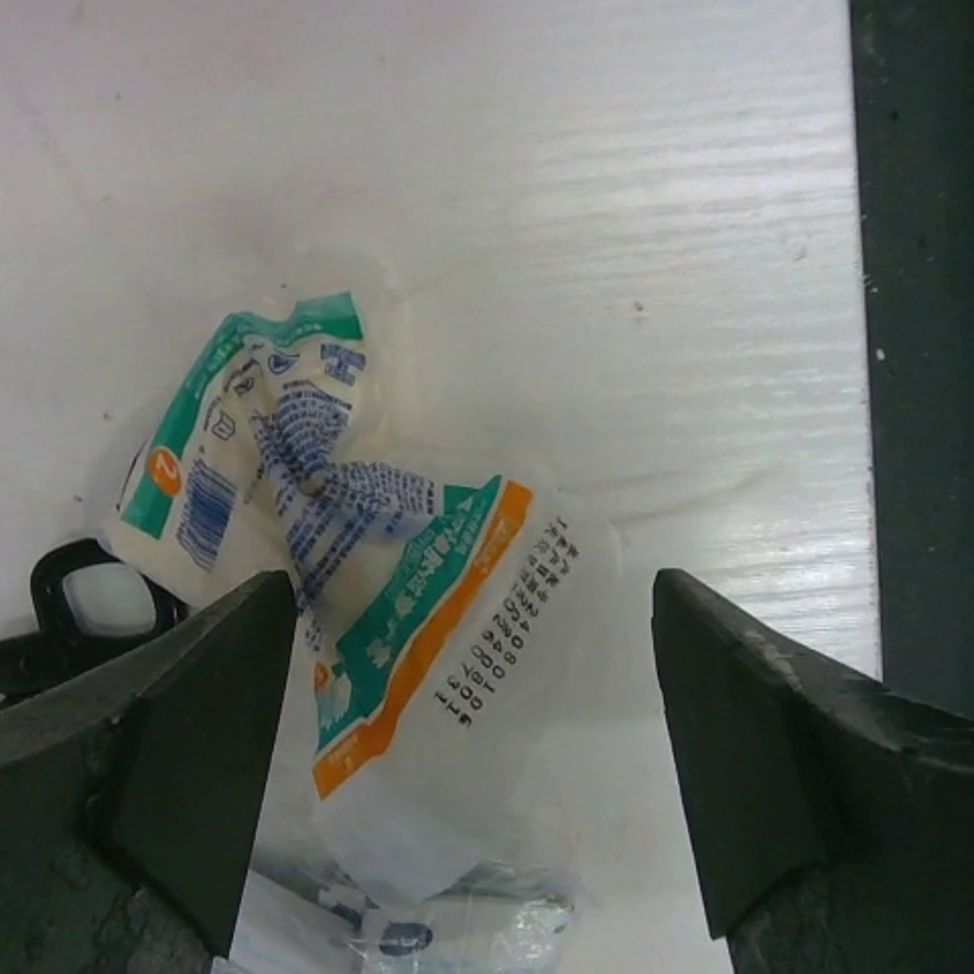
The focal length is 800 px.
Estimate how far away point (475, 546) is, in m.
0.15
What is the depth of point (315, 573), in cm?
14.1
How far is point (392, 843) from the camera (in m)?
0.15
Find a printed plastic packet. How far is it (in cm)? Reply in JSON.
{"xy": [439, 587], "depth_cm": 14.3}
